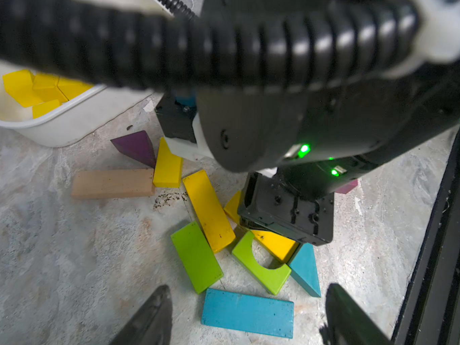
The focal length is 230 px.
Input: What distance along the pointing axis separates the jaws from the purple block at (134, 145) in mm? Number only.
Output: 189
Input: With depth held fixed, what translation aligns the gripper with the short yellow block at (17, 80) in mm? Number only. Count right and up as positive.
Output: -298, +45
Input: left or right of the jaws: the purple block at (134, 145)
Output: left
Input: Looking at the image, is the small yellow block at (168, 170) situated on the gripper's left or right?
Output: left
Input: How far in the gripper's pointing direction does the small yellow block at (168, 170) lie beyond the fingertips in mm? Number only.
Output: 181
Input: tcp to the short yellow block at (17, 80) along the approach axis, how far
Give it in mm. Number only.
Output: 245
